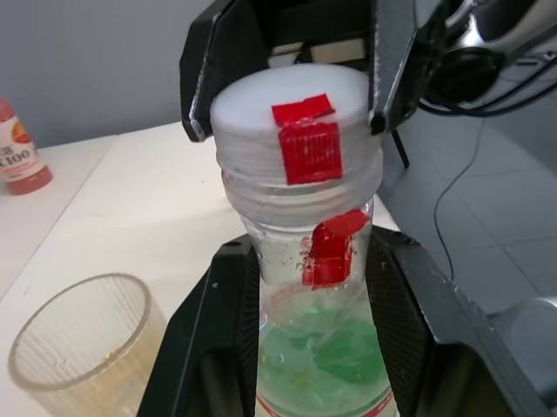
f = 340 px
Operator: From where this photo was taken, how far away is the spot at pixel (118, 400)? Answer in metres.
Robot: Around 0.163 metres
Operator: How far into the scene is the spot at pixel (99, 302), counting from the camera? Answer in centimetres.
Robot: Around 20.0 centimetres
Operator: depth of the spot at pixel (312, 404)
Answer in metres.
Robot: Around 0.103 metres
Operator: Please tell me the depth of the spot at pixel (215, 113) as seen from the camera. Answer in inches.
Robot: Around 2.7 inches
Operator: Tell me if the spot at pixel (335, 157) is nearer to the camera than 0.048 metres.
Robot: No
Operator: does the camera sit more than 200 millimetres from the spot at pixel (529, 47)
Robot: Yes
